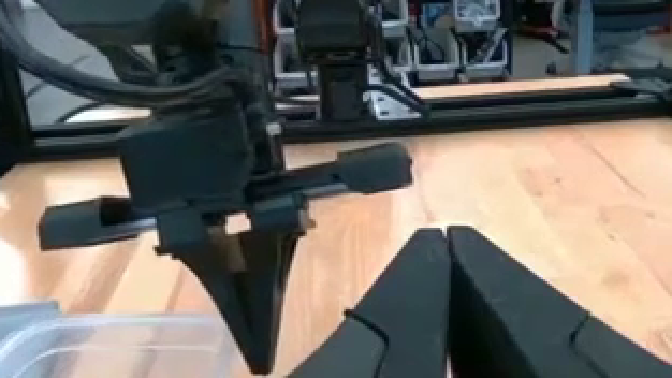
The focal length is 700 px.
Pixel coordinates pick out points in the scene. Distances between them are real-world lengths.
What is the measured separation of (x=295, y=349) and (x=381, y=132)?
35.2 centimetres

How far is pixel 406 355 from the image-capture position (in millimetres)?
67

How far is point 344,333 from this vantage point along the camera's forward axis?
71 mm

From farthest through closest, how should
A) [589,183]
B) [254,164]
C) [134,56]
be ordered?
[589,183]
[254,164]
[134,56]

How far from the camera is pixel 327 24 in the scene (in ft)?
2.234

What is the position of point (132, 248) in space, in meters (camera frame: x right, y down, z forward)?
(-0.151, 0.043, 0.531)

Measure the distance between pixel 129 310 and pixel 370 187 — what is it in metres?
0.212

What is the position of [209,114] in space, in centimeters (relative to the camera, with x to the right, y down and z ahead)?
(-5.2, -3.1, 29.3)

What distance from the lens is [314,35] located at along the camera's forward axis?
686 mm

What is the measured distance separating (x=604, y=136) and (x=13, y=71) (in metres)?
0.584

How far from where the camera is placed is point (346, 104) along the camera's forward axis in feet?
2.321

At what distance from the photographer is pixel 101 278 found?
1.618ft

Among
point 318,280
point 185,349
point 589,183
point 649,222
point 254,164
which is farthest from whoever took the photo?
point 589,183

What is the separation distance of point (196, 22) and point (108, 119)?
0.566 metres

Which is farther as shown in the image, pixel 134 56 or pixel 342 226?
pixel 342 226

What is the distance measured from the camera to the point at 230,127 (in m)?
0.297

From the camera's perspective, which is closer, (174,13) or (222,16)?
(174,13)

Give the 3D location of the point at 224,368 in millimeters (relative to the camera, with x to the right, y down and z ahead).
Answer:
(-60, 97, 390)

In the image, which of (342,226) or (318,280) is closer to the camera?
(318,280)

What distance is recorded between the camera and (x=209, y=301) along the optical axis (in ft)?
1.500

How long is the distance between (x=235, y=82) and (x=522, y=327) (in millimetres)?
235

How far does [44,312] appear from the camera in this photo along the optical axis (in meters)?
0.437

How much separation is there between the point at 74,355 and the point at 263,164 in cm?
17.2
